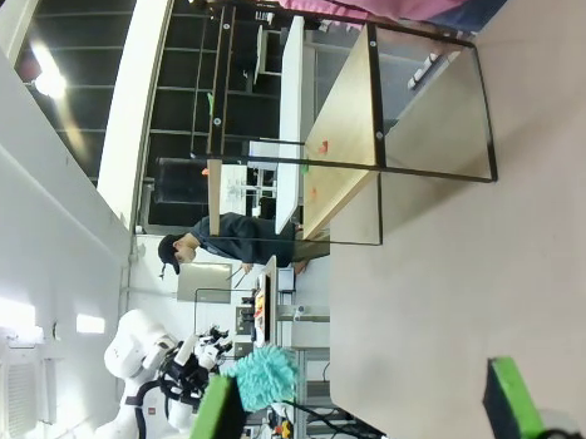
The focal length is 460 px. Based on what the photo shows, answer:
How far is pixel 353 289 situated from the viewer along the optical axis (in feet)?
3.43

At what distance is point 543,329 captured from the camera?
1.351 feet

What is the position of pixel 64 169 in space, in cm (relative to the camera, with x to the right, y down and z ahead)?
(-196.5, -45.1, 360.7)

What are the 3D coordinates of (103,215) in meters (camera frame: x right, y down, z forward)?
(-2.052, -0.069, 4.681)

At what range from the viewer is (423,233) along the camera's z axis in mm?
715

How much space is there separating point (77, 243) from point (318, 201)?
3.81 meters

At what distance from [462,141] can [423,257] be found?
0.20 m

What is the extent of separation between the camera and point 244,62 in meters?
6.26

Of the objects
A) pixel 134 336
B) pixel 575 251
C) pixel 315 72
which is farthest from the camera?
pixel 315 72

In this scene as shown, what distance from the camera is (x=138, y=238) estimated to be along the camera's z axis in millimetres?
5483

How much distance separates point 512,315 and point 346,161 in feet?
0.92

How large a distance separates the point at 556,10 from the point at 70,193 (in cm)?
406.0

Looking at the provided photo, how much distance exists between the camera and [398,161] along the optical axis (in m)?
0.82

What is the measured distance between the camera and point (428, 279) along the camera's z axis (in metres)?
0.68

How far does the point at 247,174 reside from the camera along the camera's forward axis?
529.2 centimetres

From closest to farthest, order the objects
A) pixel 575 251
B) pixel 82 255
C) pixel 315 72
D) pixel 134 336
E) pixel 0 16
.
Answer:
pixel 575 251
pixel 134 336
pixel 315 72
pixel 82 255
pixel 0 16

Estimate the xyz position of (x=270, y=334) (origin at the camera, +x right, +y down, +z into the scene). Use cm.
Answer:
(-12.3, 61.3, 239.6)

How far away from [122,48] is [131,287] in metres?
3.27

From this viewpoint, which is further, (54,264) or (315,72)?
(54,264)

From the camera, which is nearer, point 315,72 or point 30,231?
point 315,72

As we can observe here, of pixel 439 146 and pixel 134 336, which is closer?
pixel 439 146

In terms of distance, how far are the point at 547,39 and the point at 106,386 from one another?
5.15 meters

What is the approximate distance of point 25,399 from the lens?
266.1cm
